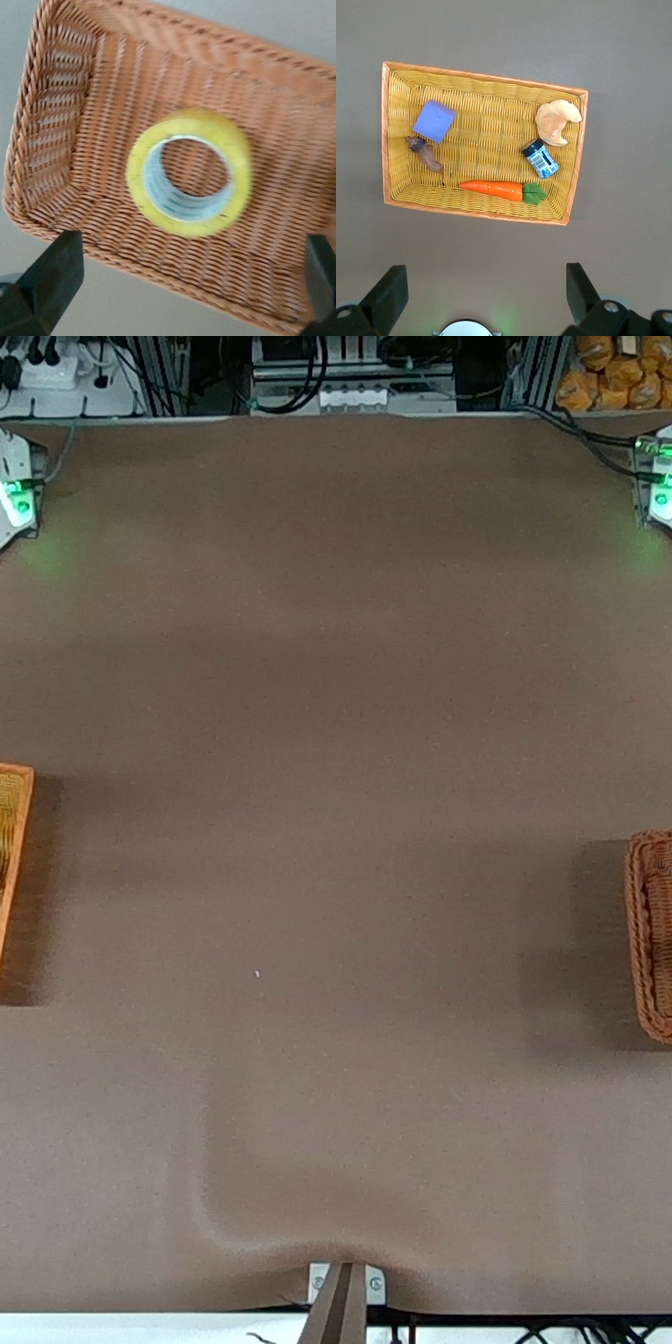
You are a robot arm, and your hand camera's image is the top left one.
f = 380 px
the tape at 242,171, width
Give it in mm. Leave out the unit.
113

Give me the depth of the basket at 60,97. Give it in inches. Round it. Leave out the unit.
14

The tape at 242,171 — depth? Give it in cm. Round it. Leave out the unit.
32

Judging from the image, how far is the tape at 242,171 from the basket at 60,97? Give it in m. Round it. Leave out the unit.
0.19

